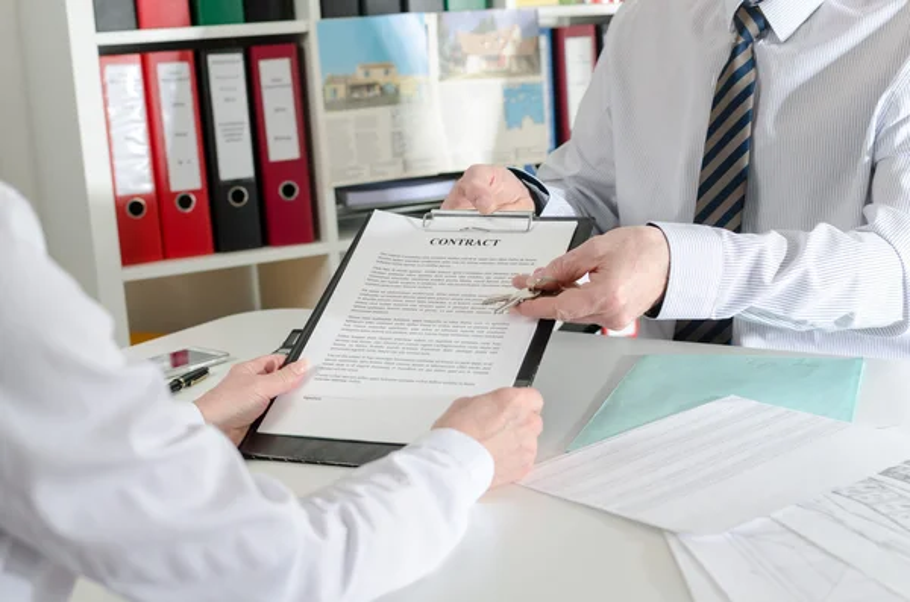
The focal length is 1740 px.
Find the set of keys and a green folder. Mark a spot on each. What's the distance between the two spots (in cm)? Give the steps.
Set of keys: pixel (517, 297), depth: about 171.1 cm
Green folder: pixel (718, 382), depth: about 175.1 cm
Offset across the image: about 22.0 cm
Depth offset = 175.1 - 171.1 = 4.0 cm
Distance = sqrt(offset across the image^2 + depth offset^2) = sqrt(22.0^2 + 4.0^2) = 22.4 cm
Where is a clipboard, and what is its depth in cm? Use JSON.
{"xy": [373, 448], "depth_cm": 159.6}
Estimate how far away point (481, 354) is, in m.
1.669
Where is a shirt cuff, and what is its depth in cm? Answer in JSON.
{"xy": [692, 272], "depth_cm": 178.2}
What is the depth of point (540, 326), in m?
1.685
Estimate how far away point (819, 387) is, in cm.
172.2
